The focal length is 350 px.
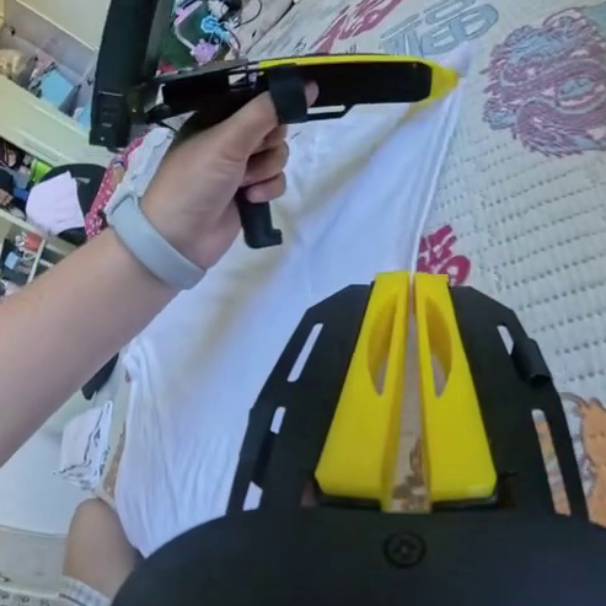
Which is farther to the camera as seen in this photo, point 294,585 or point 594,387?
point 594,387

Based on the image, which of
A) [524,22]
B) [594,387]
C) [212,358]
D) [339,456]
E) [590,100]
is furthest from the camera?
[212,358]

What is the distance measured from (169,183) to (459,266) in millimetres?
171

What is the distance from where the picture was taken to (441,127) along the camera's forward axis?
0.22 m

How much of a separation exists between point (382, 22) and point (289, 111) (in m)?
0.33

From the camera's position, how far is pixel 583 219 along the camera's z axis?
0.13 m

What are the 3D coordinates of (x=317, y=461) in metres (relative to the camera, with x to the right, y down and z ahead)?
(0.002, 0.032, 0.067)

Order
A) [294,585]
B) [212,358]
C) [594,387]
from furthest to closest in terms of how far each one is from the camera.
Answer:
[212,358] → [594,387] → [294,585]

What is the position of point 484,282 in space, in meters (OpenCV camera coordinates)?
(0.092, -0.011, 0.160)

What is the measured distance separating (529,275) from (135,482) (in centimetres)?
59.2

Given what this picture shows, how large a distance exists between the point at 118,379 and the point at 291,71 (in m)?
0.75

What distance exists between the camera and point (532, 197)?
0.15m

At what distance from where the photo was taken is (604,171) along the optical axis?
0.398 ft

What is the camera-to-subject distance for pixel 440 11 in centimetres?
27.7

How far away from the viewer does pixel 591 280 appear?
11.7cm

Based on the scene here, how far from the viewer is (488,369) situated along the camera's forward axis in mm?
74

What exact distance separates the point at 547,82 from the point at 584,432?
215mm

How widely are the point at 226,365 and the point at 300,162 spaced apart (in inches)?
8.46

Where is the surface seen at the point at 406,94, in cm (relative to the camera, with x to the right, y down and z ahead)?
(6.0, -13.8, 19.7)

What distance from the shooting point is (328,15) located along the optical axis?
548 mm

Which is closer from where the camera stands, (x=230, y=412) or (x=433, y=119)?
(x=433, y=119)

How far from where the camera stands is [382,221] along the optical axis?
23.2 centimetres

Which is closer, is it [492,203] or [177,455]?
[492,203]
